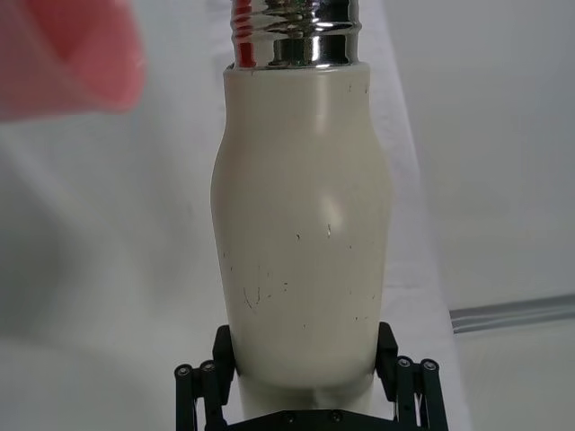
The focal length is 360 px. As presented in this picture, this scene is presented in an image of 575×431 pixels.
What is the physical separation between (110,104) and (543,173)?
2.478ft

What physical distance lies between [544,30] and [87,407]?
34.99 inches

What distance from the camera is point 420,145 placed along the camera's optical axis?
0.683 m

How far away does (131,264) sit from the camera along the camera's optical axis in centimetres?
26.1

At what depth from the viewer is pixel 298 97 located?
0.098 m

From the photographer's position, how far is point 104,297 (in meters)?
0.225

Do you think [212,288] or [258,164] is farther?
[212,288]

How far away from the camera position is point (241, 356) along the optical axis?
0.478ft

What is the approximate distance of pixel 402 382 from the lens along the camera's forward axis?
5.49 inches

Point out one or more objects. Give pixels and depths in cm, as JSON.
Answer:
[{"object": "blurred cup lid", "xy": [67, 55], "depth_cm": 13.5}, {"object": "thermos", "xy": [304, 233], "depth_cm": 10.9}]

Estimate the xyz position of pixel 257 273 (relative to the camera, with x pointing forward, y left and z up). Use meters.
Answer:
(0.119, 0.011, -0.017)

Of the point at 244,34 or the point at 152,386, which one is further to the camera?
the point at 152,386

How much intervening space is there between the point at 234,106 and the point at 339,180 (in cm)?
3.9

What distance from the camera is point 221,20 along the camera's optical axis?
622mm

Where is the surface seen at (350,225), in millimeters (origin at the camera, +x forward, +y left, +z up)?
(110, -19, -1)

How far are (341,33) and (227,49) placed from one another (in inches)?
23.19

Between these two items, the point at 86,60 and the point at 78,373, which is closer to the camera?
the point at 86,60

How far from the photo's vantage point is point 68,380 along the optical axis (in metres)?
0.185
